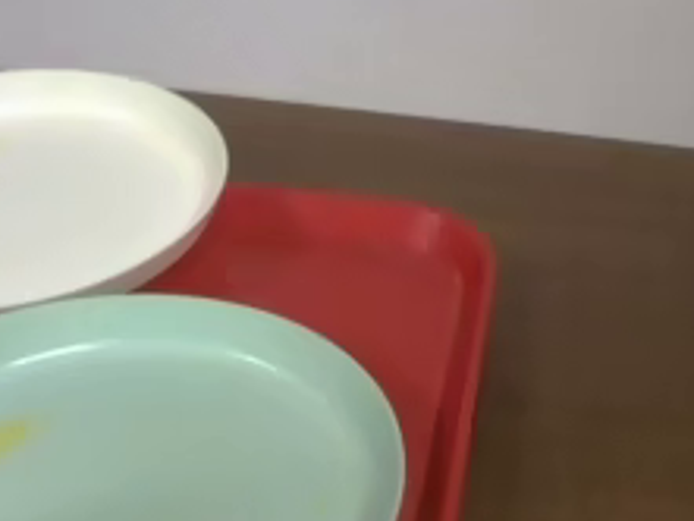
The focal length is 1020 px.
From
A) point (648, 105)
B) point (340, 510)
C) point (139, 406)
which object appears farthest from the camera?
point (648, 105)

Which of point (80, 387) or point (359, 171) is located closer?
point (80, 387)

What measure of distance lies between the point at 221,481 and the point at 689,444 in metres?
0.171

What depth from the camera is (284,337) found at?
39.6 cm

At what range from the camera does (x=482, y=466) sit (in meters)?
0.365

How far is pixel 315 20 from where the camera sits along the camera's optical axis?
2.029 feet

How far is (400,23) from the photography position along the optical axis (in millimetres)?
608

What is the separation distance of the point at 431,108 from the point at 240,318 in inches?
10.64

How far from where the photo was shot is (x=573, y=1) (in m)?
0.579

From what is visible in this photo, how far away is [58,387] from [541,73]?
34.6 cm

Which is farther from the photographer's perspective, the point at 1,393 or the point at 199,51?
the point at 199,51

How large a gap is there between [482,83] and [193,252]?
22.5 centimetres

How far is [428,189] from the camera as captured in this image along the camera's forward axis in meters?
0.548

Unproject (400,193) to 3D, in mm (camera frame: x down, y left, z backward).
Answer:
(-36, -30, -548)

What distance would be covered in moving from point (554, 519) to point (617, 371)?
0.093 m

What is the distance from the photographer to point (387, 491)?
337 millimetres

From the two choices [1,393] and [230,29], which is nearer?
[1,393]

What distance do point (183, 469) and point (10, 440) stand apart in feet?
0.196

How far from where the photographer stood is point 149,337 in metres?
0.408

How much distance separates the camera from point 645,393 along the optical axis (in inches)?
15.76

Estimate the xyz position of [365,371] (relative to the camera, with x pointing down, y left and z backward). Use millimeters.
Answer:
(44, -9, -411)

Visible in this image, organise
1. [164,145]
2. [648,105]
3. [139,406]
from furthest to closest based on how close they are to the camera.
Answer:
[648,105]
[164,145]
[139,406]

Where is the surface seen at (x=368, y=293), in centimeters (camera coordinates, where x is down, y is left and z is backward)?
(1.4, -1.1, -45.8)
